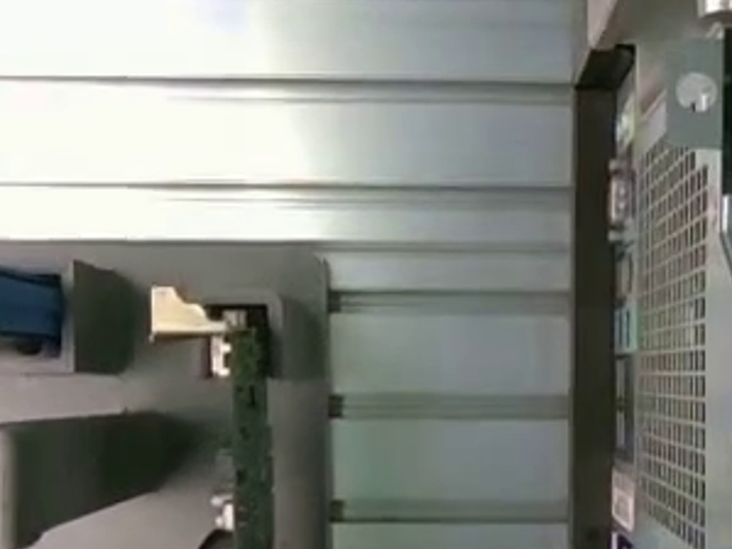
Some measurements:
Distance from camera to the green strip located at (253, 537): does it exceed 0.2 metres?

yes

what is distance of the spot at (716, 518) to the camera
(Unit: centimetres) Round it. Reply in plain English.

The z-distance from the camera to the spot at (716, 518) is 20 centimetres.

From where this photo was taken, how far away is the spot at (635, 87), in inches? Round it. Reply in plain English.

Seen from the camera, the spot at (635, 87) lies at a depth of 12 inches.

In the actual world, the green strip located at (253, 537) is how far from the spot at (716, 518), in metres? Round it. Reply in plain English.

The distance from the green strip located at (253, 537) to the spot at (716, 518) is 0.15 metres.

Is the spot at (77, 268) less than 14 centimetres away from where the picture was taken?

no

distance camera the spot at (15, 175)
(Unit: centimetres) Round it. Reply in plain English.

Relative to the camera, the spot at (15, 175) sits at a depth of 39 centimetres.

